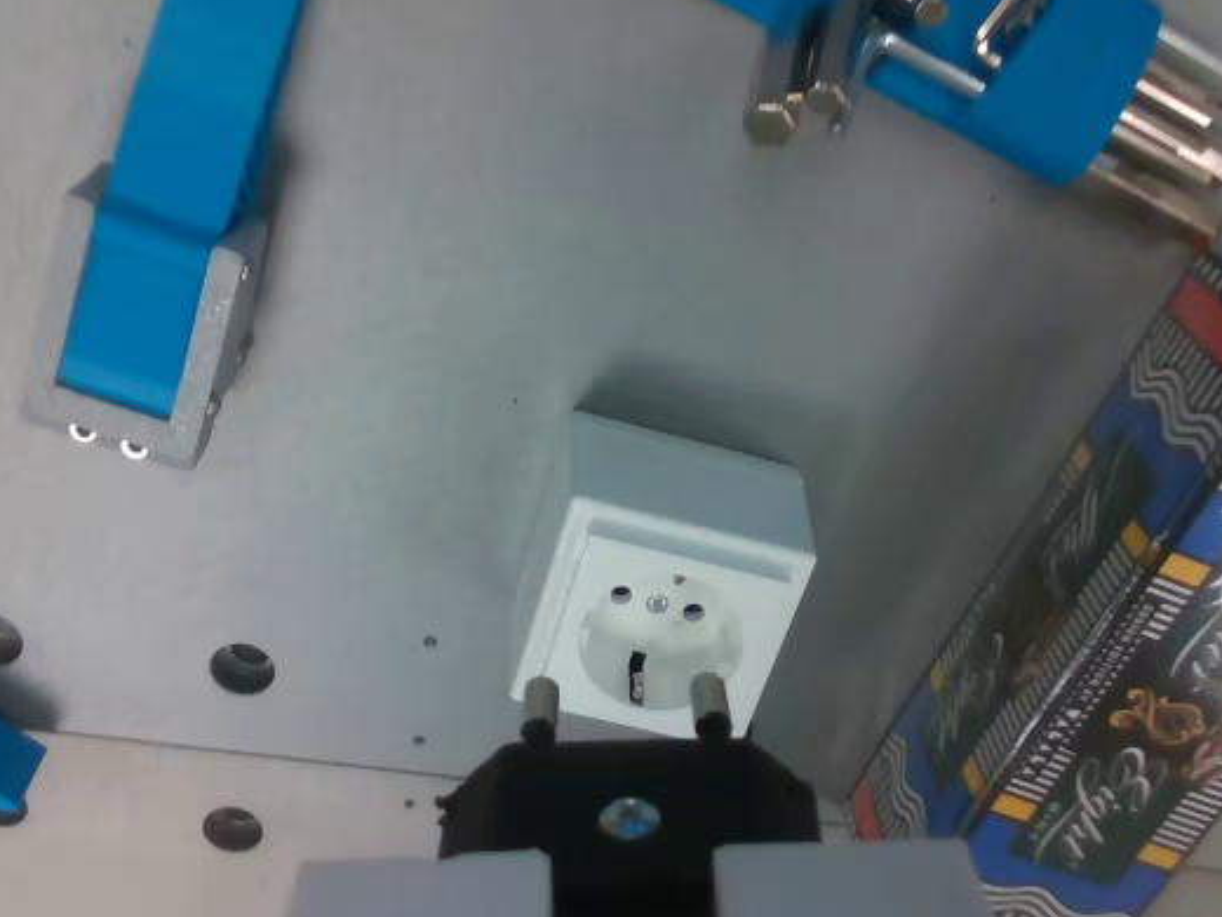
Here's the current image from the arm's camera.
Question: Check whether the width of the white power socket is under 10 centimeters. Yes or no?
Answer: yes

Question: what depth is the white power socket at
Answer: ~33.2 centimeters

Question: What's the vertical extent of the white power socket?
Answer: ~5.1 centimeters

